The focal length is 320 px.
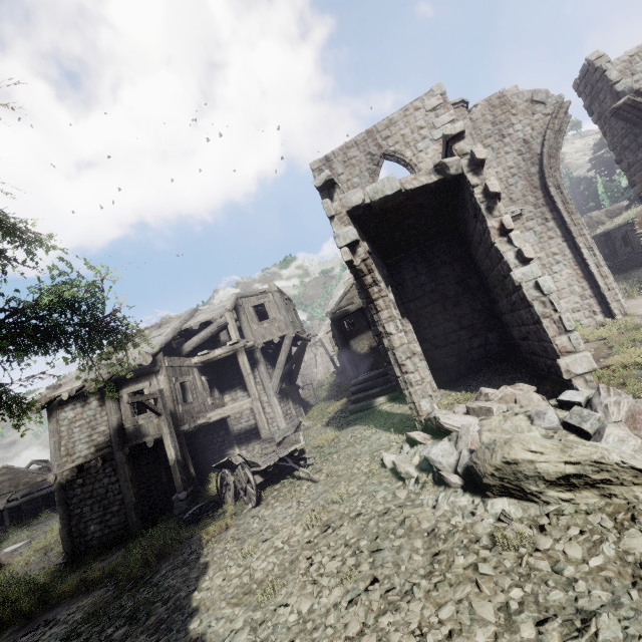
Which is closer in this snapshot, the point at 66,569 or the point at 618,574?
the point at 618,574

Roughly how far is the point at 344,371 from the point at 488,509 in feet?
92.7

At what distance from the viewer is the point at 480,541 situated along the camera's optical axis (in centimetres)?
394

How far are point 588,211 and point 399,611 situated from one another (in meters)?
68.1

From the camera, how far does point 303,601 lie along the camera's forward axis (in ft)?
13.9

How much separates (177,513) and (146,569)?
289 cm

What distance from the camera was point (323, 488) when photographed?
7.73m

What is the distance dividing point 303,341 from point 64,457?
43.1 ft

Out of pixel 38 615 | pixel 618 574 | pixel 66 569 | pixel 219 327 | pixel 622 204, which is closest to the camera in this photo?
pixel 618 574

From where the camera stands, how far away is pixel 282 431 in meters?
10.4

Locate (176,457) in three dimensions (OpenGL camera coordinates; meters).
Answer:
(-4.97, -4.70, -11.01)

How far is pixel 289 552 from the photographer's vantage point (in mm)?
5605

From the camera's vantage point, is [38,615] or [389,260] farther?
[389,260]

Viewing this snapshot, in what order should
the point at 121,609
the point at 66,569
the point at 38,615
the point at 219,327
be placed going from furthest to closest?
the point at 219,327, the point at 66,569, the point at 38,615, the point at 121,609

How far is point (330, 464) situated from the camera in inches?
352

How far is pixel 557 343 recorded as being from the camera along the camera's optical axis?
6.48 metres

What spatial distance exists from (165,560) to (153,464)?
676 centimetres

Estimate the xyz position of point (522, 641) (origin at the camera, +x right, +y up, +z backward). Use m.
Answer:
(1.70, -2.72, -2.72)

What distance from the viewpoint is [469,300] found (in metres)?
11.9

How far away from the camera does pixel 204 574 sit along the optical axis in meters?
6.18

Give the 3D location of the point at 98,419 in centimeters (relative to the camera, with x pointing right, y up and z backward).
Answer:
(-886, -394, -1280)

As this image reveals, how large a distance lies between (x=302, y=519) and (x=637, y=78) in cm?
2358

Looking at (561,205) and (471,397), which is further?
(561,205)
